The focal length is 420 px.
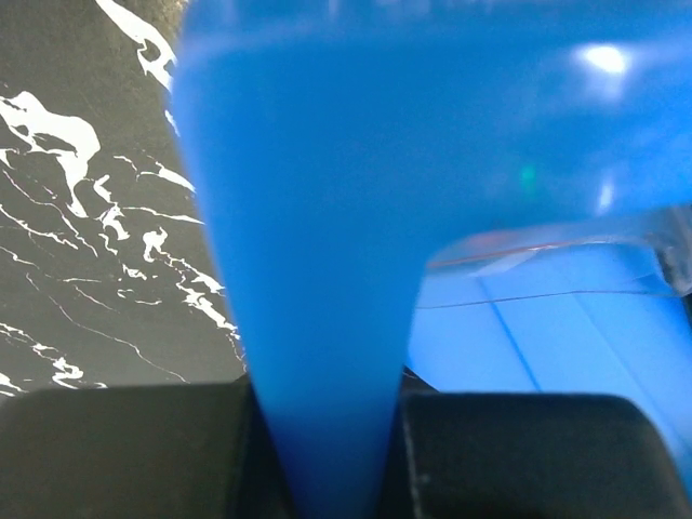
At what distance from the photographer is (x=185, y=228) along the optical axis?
205 mm

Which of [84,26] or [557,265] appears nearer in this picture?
[84,26]

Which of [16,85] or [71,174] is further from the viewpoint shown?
[71,174]

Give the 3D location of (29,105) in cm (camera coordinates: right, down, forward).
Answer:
(-11.7, -5.8, 15.4)

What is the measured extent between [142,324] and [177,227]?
0.081 metres

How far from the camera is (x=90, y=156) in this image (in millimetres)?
171

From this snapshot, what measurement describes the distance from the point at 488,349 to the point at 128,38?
17.6 centimetres

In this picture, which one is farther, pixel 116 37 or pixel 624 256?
pixel 624 256

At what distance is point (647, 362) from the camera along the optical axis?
0.165m

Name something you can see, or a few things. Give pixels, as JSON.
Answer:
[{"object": "blue bin", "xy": [324, 216]}]

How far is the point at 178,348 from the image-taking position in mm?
270

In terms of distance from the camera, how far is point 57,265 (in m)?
0.207

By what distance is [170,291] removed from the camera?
23.3 cm

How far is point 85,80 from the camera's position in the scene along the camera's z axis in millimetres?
151

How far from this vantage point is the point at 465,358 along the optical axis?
0.167m

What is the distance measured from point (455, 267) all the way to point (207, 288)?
135 mm

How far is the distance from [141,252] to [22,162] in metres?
0.062

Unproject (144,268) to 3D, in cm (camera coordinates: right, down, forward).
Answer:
(-10.6, 0.3, 21.8)
